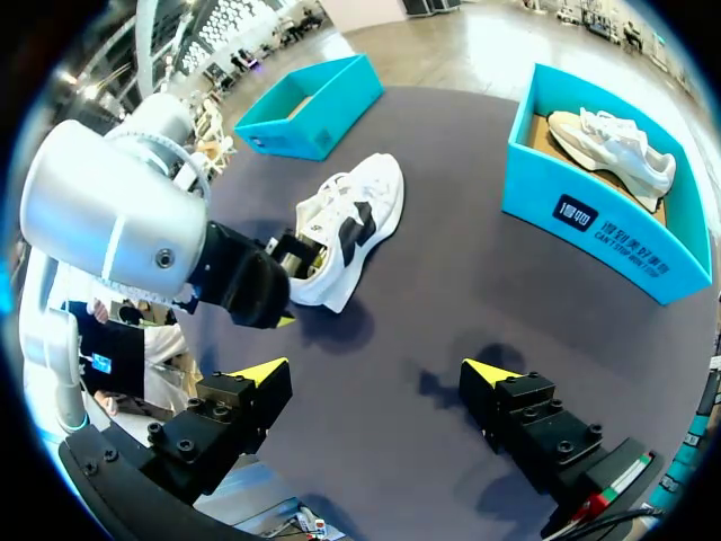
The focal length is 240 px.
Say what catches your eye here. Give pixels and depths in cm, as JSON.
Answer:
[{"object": "shoebox", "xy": [321, 118], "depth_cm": 43.6}]

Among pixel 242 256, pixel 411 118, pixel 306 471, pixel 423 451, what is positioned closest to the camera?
pixel 242 256

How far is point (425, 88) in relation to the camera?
47.7 cm

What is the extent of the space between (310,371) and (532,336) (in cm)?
34.5

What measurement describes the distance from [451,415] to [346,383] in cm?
16.3

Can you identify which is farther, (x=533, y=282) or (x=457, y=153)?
(x=457, y=153)

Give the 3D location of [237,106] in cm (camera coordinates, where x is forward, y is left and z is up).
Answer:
(326.6, 284.6, 348.6)

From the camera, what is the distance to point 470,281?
315mm

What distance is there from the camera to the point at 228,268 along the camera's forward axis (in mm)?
187

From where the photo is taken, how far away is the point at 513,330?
0.898 ft

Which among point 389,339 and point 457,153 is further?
point 457,153

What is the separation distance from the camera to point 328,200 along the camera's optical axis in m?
0.324

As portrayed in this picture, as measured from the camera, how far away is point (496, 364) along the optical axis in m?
0.270

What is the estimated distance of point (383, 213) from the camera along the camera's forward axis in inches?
13.80

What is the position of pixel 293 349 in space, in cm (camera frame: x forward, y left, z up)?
(38.9, 14.7, -12.9)

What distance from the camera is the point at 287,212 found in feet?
1.625

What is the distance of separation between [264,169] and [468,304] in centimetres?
66.2

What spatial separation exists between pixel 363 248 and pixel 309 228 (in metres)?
0.086
